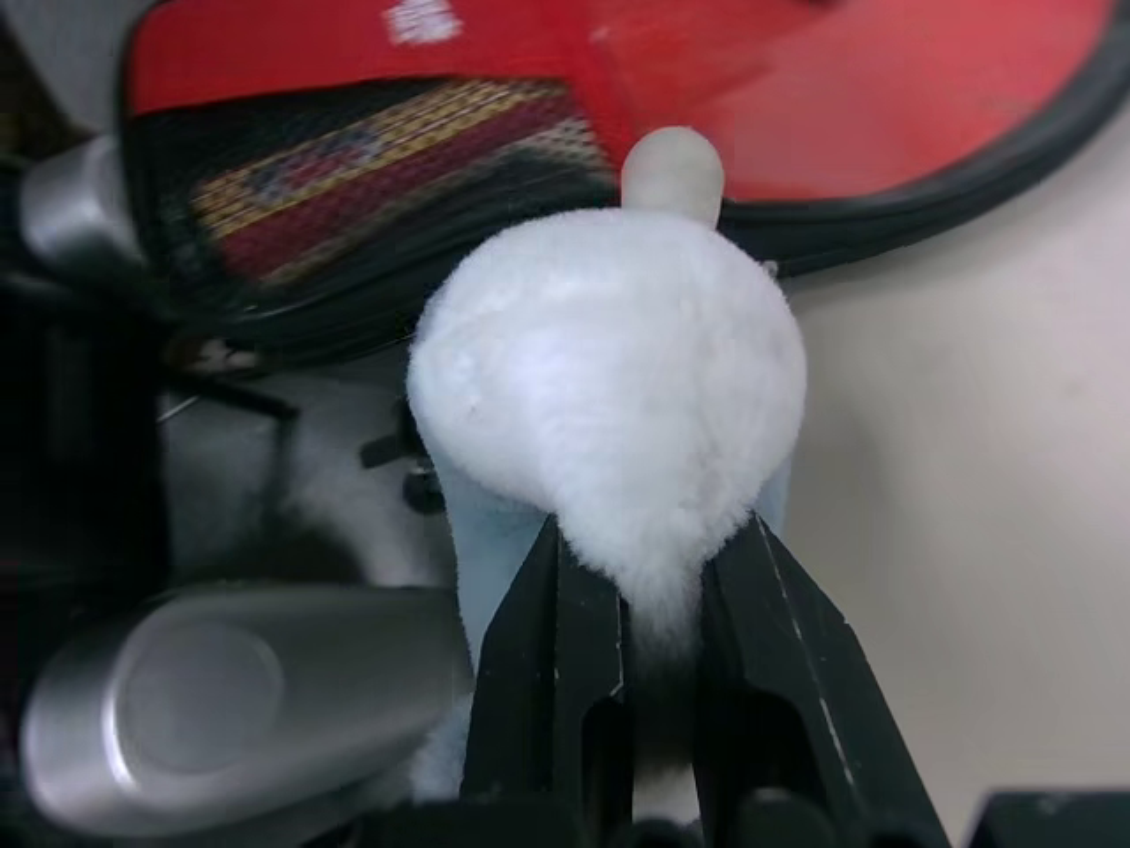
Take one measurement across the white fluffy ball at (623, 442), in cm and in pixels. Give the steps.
Real size ≈ 5.5 cm
Edge pixels: (568, 212), (675, 657)
Apparent size = √((675 − 568)² + (657 − 212)²) = 458 px
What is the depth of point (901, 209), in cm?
18.1
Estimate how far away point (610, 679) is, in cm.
6.2
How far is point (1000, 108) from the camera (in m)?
0.18
